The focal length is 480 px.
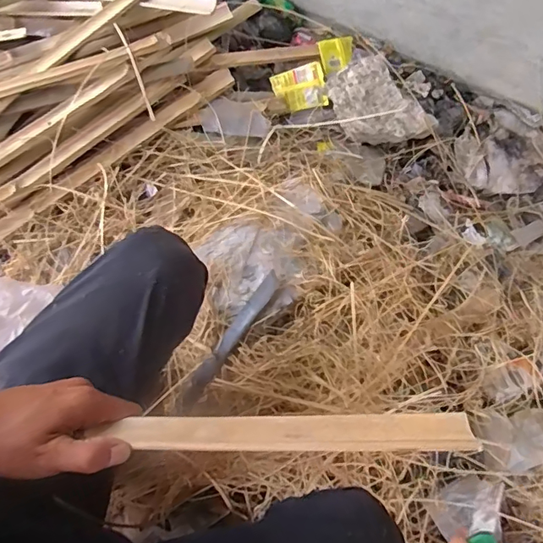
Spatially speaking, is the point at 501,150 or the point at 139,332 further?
the point at 501,150

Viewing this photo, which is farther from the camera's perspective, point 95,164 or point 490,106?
point 490,106

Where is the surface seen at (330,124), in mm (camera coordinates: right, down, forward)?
(132, -329, 1076)

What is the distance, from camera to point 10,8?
95.2cm

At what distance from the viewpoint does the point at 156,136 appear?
3.291ft

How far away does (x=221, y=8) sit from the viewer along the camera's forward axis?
105.8cm

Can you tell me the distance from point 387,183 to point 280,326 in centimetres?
43.1

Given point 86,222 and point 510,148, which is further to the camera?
point 510,148

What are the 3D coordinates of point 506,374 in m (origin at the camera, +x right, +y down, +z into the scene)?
(0.449, 0.196, 0.918)

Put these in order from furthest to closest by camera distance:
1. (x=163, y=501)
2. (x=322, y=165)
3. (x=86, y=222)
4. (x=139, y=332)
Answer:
(x=322, y=165) > (x=86, y=222) > (x=163, y=501) > (x=139, y=332)

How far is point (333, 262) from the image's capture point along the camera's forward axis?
87.3 centimetres

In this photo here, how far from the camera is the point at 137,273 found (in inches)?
19.26

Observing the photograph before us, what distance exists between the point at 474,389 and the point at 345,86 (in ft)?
2.200

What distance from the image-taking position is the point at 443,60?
109.7 cm

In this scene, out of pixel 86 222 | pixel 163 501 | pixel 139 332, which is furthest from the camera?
pixel 86 222

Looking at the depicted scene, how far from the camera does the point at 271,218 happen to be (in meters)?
0.889

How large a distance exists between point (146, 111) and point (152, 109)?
0.041 ft

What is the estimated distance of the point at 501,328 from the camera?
0.900 meters

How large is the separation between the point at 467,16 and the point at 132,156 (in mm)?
751

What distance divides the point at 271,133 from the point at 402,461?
0.680 metres

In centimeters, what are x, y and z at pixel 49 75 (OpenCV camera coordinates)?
(-42.5, -37.5, 92.0)

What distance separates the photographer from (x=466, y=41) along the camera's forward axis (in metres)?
1.035

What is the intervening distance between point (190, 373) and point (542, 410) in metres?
0.651
